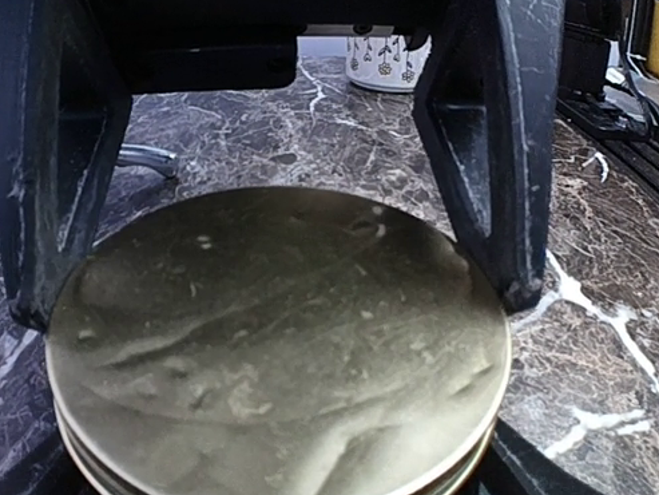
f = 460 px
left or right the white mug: right
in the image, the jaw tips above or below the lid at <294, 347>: below
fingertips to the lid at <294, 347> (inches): 1.5
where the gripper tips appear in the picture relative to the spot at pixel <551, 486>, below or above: above
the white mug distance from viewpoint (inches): 15.1
